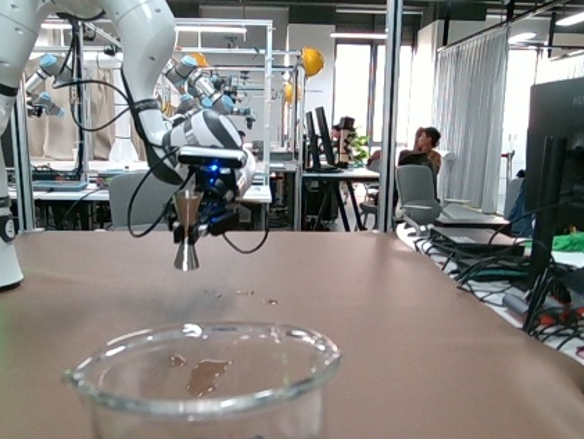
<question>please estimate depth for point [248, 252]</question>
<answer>Roughly 144.3 centimeters.</answer>
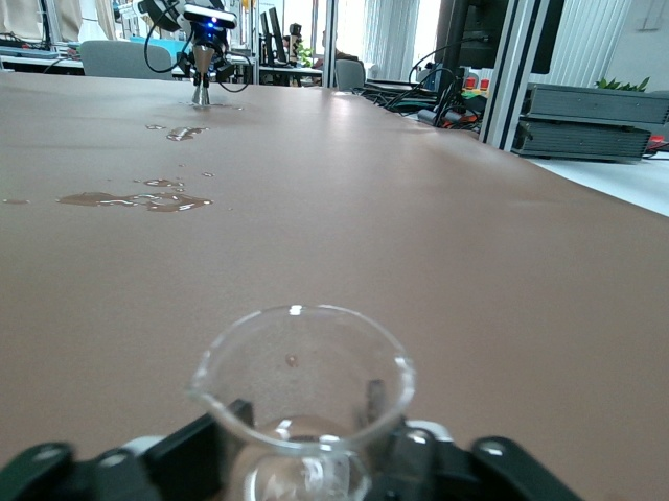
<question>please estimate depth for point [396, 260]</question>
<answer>Roughly 29.1 centimeters.</answer>
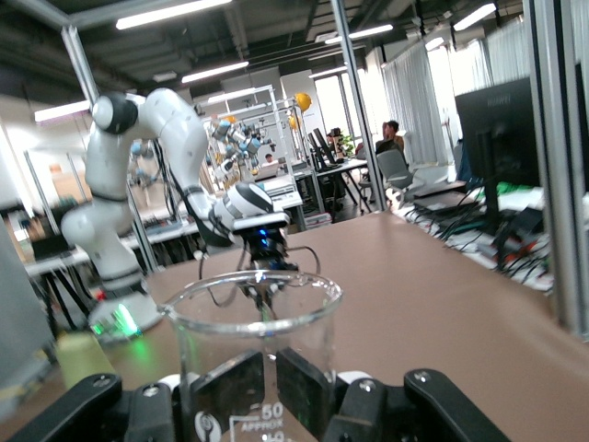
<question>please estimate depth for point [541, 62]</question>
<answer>Roughly 51.3 centimeters.</answer>
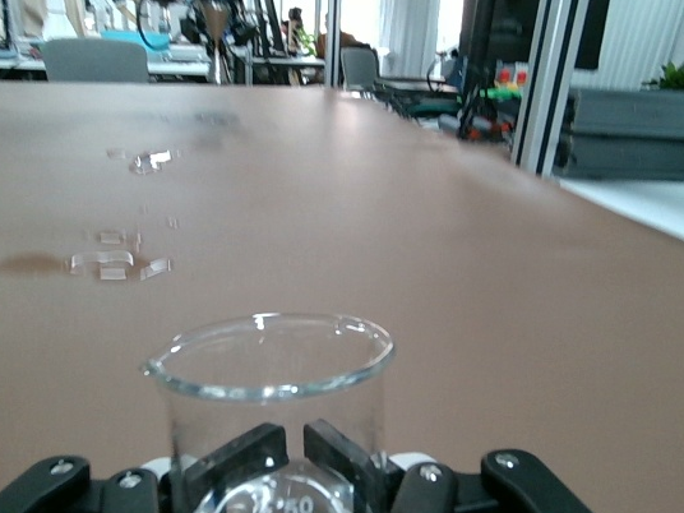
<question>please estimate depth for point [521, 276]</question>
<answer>Roughly 37.8 centimeters.</answer>
